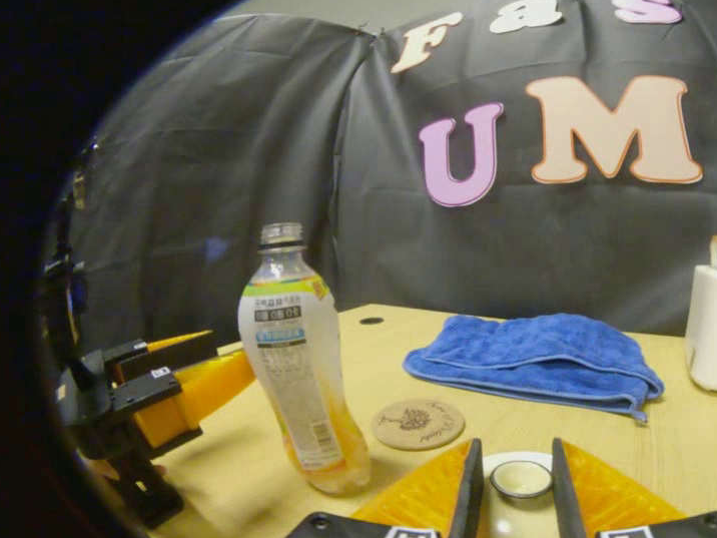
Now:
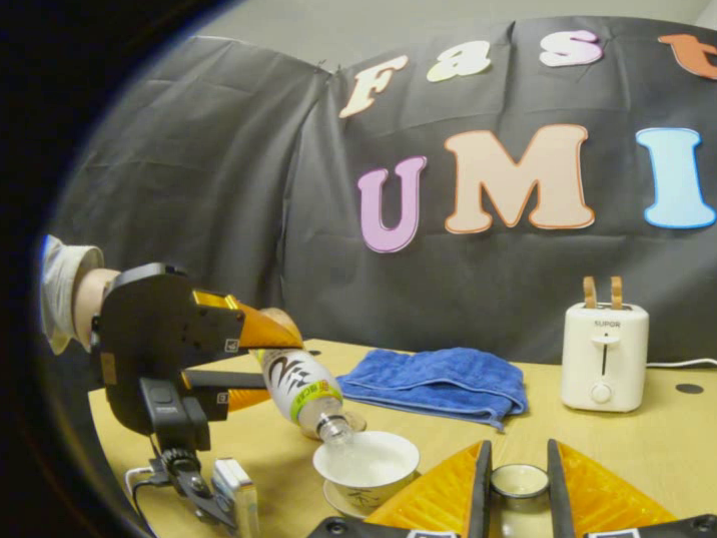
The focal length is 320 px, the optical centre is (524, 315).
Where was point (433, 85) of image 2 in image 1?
[498, 36]
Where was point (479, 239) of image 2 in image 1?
[570, 191]
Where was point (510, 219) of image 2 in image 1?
[608, 170]
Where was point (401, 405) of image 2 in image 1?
[504, 389]
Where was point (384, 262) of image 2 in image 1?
[454, 218]
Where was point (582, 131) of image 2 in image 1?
[680, 84]
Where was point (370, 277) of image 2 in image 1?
[437, 234]
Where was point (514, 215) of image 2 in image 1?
[613, 165]
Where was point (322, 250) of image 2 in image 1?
[381, 208]
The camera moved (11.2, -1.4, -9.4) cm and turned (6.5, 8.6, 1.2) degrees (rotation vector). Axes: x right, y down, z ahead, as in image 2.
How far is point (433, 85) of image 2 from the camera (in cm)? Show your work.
Match in image 1: (498, 36)
Lens distortion: too large to triangulate
Estimated depth ≈ 75.0 cm
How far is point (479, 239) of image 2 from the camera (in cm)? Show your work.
Match in image 1: (570, 191)
Lens distortion: too large to triangulate
Estimated depth ≈ 78.7 cm
